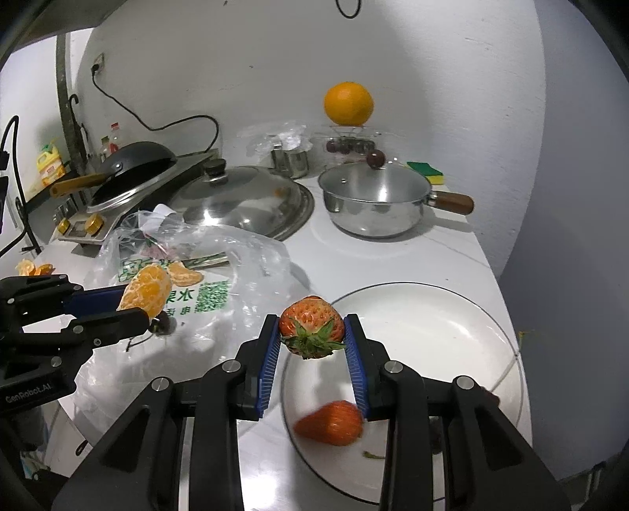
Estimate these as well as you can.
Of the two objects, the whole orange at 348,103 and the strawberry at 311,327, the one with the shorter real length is the strawberry.
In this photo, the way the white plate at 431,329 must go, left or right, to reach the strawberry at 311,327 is left.
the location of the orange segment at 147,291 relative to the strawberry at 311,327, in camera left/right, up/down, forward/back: 11 centimeters left, 1 centimeter up and 2 centimeters forward
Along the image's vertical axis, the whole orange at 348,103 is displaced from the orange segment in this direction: up.
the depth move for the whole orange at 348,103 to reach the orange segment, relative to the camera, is closer
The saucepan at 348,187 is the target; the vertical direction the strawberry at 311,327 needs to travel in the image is up.
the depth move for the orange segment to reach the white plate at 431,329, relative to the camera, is farther
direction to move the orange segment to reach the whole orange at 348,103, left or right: right
